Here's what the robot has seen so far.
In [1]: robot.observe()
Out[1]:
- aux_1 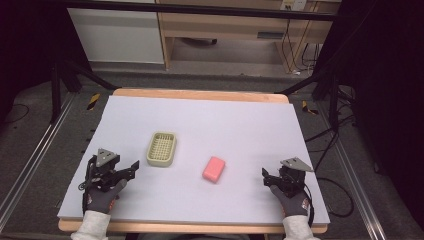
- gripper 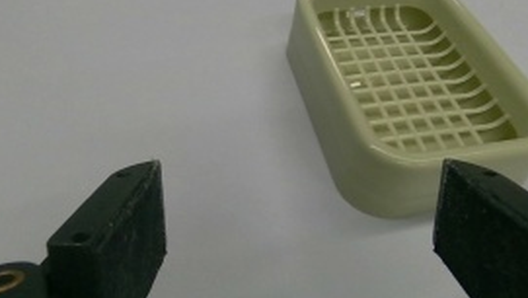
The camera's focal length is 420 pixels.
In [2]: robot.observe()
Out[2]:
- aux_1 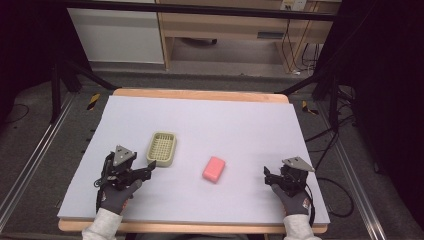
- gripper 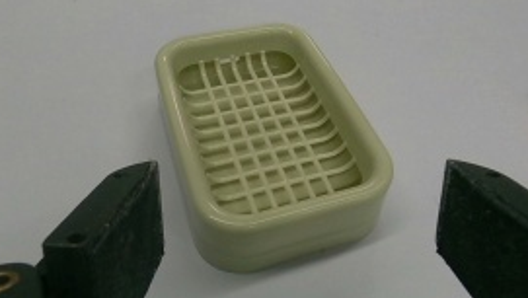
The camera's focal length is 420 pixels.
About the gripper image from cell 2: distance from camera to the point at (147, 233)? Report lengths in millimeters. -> 89 mm
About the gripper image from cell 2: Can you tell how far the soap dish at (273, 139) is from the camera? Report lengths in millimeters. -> 199 mm
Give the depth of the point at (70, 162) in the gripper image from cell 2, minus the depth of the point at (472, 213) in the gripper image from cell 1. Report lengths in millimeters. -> 117 mm
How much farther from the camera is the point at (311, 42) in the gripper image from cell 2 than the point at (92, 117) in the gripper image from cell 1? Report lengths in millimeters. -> 30 mm
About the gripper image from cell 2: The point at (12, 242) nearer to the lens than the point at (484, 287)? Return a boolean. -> false
